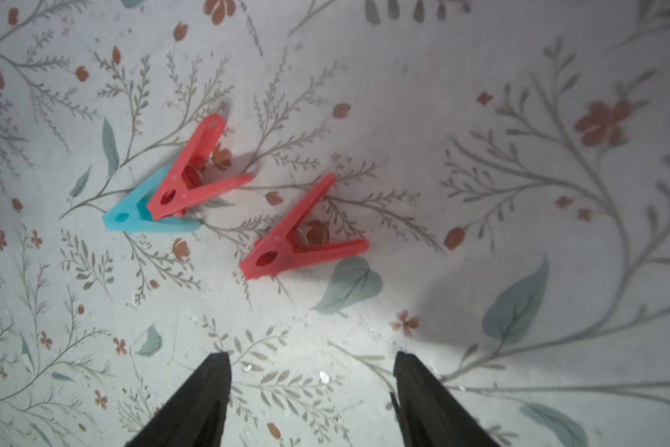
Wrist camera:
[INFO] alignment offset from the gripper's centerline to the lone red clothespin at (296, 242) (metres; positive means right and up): [-0.007, 0.031]
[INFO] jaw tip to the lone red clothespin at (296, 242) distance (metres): 0.045
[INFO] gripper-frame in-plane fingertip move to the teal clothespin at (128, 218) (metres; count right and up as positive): [-0.093, 0.029]
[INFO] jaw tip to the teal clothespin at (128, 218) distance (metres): 0.112
